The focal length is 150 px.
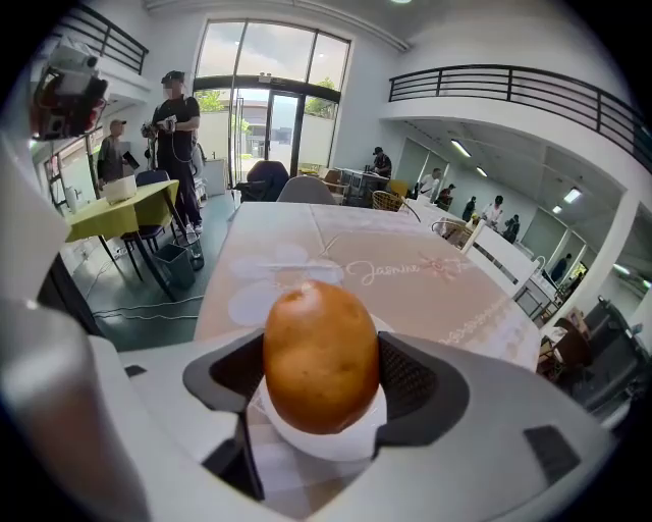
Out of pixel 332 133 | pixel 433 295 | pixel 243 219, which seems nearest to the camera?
pixel 433 295

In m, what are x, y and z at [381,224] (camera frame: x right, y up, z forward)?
(0.178, 0.108, 0.476)

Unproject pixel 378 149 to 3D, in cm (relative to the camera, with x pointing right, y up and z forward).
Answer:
(140.4, 293.7, 352.7)

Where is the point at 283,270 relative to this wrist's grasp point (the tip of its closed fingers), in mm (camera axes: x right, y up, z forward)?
(-60, 33, 129)

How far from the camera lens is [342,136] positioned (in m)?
3.240

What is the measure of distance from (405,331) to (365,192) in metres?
3.321

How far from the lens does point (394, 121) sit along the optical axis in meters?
3.280

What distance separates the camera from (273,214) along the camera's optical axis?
407 millimetres

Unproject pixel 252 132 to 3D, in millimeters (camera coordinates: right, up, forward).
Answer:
(-1701, 2893, 2733)

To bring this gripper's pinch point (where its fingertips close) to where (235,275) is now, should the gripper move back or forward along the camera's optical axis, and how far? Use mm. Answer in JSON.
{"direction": "forward", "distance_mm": 102}

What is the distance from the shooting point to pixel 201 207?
2.219 meters

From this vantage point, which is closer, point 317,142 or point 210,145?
point 210,145

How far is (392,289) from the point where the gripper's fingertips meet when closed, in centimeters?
17.9

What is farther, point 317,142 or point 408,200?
point 317,142

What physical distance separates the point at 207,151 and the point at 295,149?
82.27 inches

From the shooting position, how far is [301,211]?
0.451 m

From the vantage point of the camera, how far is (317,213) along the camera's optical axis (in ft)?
1.493

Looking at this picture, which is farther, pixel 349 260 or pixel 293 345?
pixel 349 260

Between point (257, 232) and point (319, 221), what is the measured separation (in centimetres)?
16.7

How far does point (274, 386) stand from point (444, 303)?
290mm

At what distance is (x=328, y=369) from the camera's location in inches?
2.33

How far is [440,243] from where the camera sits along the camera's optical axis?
1.498 ft

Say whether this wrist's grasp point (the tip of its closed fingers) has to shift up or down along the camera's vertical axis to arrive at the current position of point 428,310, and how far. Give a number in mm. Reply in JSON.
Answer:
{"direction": "down", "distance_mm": 30}

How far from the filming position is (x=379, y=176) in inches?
113.22

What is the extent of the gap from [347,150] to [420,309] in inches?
172.61

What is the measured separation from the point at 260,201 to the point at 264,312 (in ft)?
4.521

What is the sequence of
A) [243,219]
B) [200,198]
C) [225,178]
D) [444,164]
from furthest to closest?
[444,164], [225,178], [200,198], [243,219]
